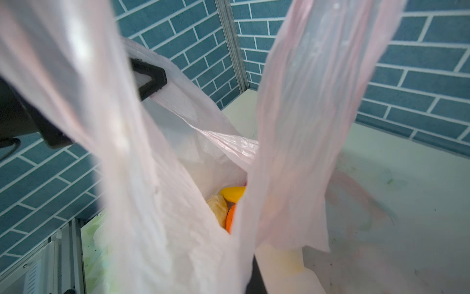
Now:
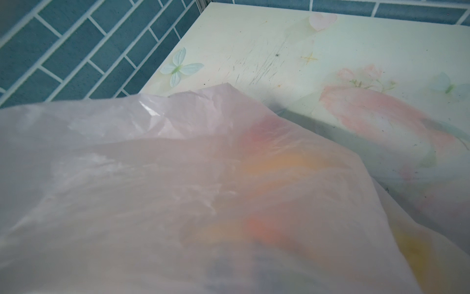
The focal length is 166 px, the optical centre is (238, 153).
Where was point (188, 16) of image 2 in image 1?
[232, 94]
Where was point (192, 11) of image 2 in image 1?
[235, 91]
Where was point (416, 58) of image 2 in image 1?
[373, 155]
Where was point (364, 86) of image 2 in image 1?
[335, 166]
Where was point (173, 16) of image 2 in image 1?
[221, 94]
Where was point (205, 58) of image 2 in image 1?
[235, 125]
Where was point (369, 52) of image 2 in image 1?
[343, 144]
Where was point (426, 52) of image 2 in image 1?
[380, 152]
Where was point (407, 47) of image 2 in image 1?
[369, 146]
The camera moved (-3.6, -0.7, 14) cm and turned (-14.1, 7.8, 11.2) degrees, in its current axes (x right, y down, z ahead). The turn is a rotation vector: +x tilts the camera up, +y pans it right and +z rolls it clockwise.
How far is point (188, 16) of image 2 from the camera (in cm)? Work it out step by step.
Same point in image 1: (232, 94)
Lens distortion: small, but non-square pixels can throw off triangulation
Estimated depth ≈ 48.8 cm
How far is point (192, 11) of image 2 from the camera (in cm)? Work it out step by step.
Same point in image 1: (235, 91)
Lens distortion: small, but non-square pixels can throw off triangulation
Estimated depth ≈ 49.3 cm
